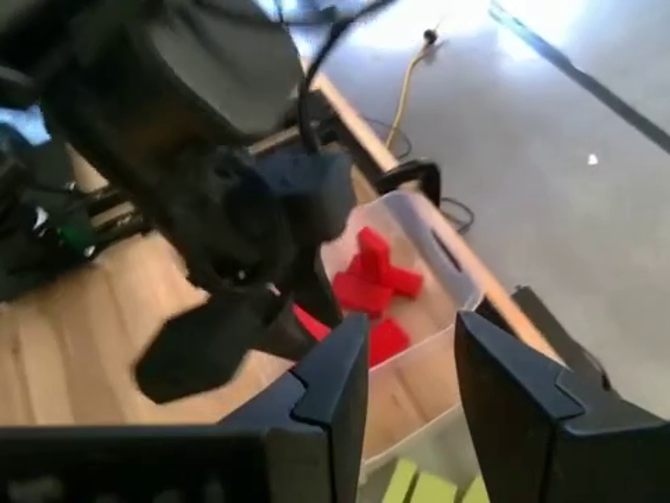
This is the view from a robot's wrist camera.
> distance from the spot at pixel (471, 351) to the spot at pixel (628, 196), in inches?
about 69.0 inches
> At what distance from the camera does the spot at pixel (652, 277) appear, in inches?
about 52.6 inches
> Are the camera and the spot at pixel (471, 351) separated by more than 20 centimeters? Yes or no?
no
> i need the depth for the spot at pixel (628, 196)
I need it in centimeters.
about 150.5 centimeters
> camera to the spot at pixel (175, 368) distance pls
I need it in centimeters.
about 20.9 centimeters
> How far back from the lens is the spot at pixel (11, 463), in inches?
about 1.5 inches
